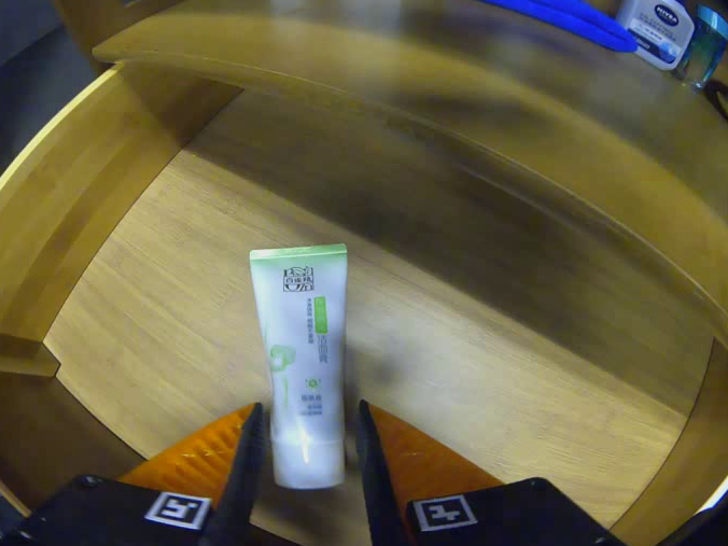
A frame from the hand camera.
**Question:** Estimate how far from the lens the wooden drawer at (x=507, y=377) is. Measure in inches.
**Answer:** 7.1 inches

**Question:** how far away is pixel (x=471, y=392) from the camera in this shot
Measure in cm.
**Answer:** 17.8 centimetres

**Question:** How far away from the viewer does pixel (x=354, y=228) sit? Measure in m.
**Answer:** 0.211 metres

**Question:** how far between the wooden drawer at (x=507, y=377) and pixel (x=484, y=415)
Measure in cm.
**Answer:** 2.7 centimetres

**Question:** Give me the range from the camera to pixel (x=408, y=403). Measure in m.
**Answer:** 0.176 metres

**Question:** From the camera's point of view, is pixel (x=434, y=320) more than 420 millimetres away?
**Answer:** no

